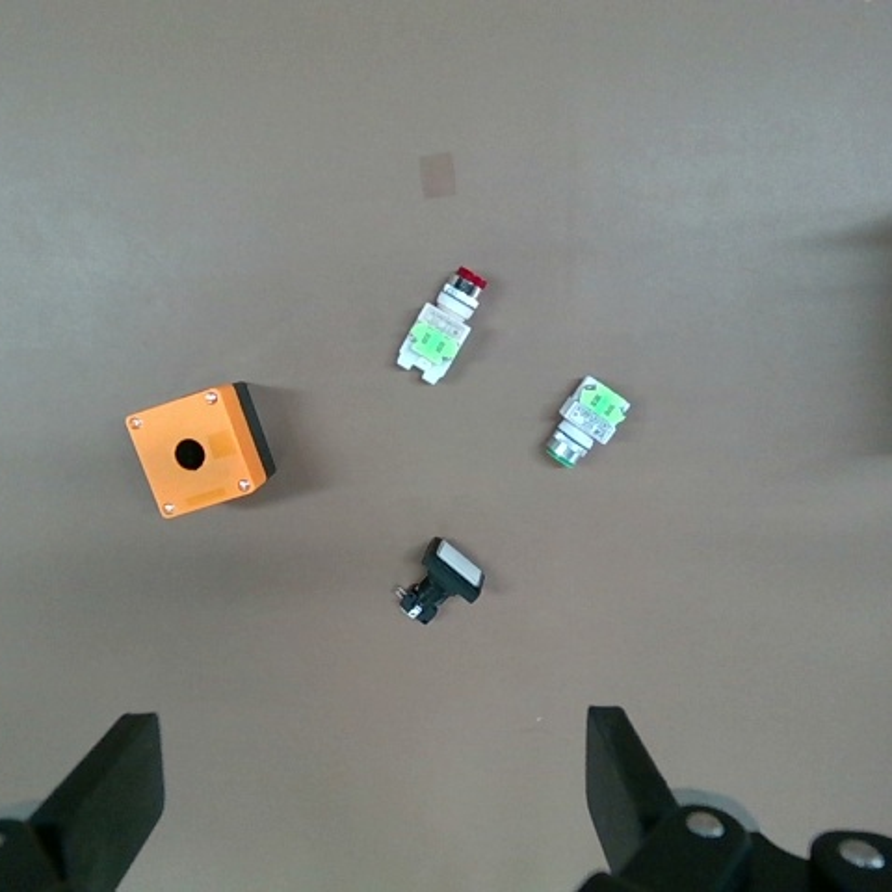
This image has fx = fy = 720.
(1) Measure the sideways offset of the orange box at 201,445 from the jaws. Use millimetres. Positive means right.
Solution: -142
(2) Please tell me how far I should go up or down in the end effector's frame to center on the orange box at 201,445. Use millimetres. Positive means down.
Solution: -39
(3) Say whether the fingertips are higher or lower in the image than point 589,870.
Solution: higher
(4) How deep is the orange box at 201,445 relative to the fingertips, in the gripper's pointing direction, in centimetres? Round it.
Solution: 33
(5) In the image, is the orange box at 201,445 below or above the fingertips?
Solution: above
